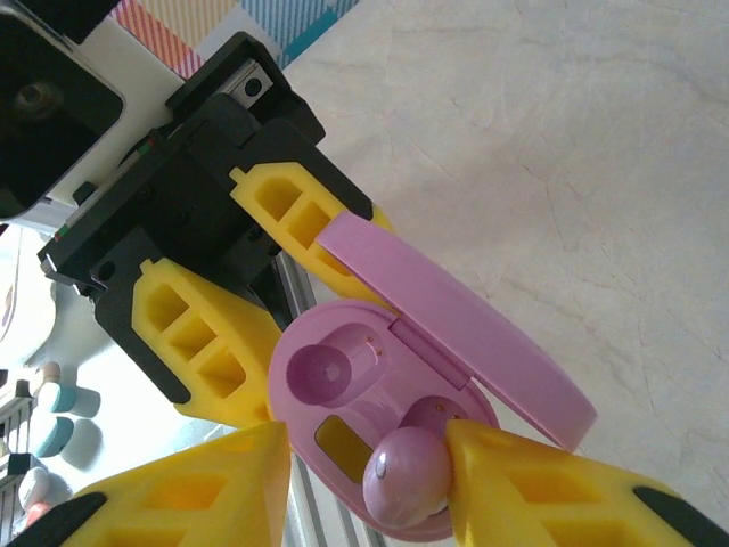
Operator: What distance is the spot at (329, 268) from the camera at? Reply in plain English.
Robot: In camera coordinates, the spot at (329, 268) has a depth of 11.6 centimetres.
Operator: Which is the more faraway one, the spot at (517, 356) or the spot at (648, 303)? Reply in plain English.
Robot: Comparing how far the spot at (517, 356) and the spot at (648, 303) are from the camera, the farther is the spot at (648, 303).
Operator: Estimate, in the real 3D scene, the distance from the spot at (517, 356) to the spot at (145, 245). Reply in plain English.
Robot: The Euclidean distance from the spot at (517, 356) to the spot at (145, 245) measures 10.2 centimetres.
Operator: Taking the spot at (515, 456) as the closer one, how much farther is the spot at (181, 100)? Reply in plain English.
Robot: The spot at (181, 100) sits deeper in the scene than the spot at (515, 456), by 6.5 centimetres.
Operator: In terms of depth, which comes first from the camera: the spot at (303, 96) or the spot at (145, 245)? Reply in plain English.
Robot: The nearer to the camera, of the spot at (303, 96) and the spot at (145, 245), is the spot at (145, 245).
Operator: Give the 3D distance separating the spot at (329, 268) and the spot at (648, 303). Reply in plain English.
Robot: The Euclidean distance from the spot at (329, 268) to the spot at (648, 303) measures 26.9 centimetres.
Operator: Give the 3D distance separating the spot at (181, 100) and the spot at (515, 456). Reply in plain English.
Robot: The spot at (181, 100) and the spot at (515, 456) are 13.2 centimetres apart.
